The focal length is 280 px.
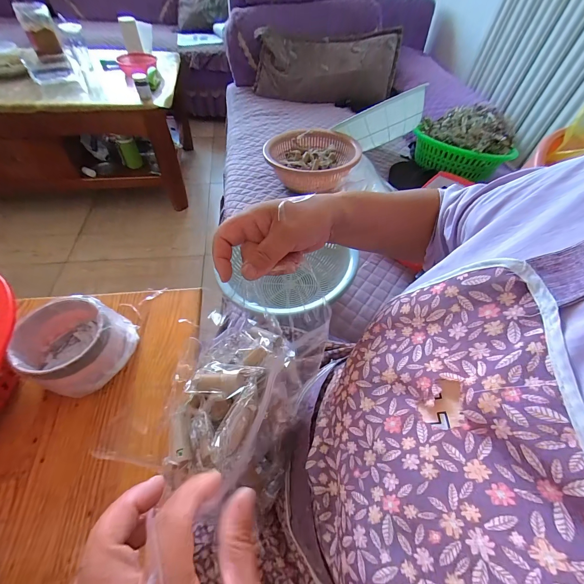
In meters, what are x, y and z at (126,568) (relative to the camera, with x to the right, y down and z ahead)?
(-0.086, 0.143, 0.146)

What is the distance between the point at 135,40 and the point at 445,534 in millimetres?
1860

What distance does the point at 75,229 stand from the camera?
129.5 centimetres

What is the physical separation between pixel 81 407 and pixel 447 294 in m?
0.496

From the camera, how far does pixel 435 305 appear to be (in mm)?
222

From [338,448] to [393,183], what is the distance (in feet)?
2.856

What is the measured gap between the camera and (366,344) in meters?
0.264

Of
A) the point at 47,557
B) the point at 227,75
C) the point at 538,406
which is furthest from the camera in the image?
the point at 227,75

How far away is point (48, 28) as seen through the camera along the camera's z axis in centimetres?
115.6

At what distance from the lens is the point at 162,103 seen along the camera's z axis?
118.1 cm

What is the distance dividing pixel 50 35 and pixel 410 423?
6.086 ft

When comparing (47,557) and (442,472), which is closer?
(442,472)

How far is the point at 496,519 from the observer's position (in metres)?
0.146

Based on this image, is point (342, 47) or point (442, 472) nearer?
point (442, 472)

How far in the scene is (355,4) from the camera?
161.8 centimetres

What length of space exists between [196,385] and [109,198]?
4.911 ft

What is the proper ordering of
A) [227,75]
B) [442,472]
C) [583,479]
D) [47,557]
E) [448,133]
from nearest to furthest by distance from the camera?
[583,479] → [442,472] → [47,557] → [448,133] → [227,75]

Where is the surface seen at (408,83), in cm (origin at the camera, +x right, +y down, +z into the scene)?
(55.9, -99.9, 135.2)

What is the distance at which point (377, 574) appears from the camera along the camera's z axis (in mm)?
166

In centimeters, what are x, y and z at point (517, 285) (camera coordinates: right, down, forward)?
(14.8, -0.4, 18.5)

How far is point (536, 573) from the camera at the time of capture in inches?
5.01

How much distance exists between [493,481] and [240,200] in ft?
2.836
